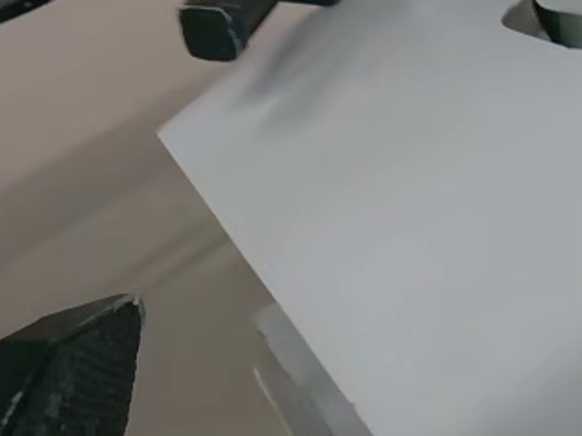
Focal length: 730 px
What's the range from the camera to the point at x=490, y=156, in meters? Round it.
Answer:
0.12 m
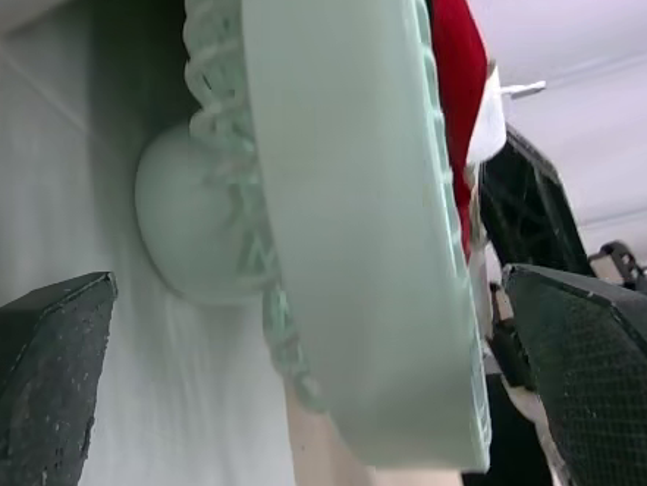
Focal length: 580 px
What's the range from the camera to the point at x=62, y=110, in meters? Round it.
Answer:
0.12 m
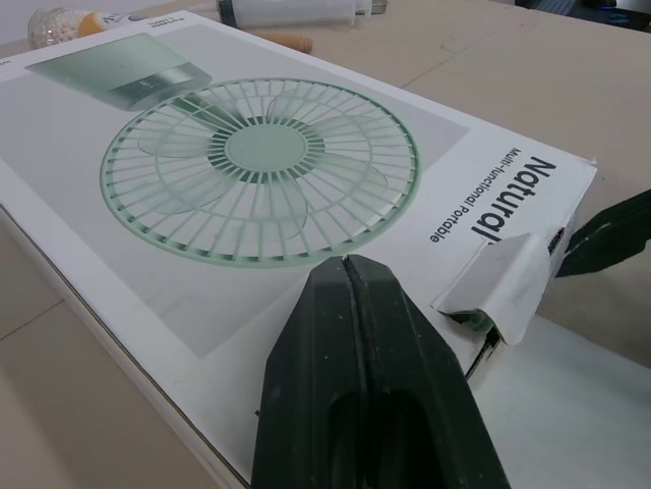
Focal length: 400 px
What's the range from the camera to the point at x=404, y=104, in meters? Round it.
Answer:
0.18 m
